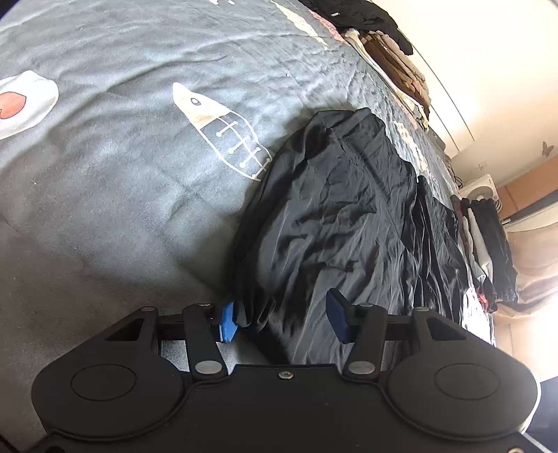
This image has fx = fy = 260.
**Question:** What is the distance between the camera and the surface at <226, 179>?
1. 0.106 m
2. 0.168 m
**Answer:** 2

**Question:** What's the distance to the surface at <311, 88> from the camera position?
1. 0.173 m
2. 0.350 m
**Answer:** 2

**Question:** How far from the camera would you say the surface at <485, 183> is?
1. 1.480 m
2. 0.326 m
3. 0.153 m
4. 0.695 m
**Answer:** 1

